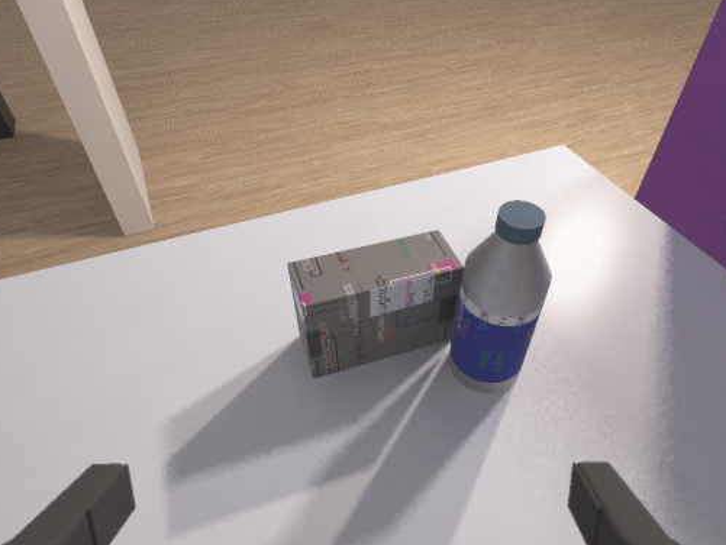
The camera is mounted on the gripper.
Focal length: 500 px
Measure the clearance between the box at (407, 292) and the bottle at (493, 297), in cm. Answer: 0.5
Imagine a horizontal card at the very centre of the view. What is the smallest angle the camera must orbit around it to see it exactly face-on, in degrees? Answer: 46
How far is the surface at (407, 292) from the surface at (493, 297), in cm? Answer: 7.3
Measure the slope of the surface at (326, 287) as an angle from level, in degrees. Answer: 0
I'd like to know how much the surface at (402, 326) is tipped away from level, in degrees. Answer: 90
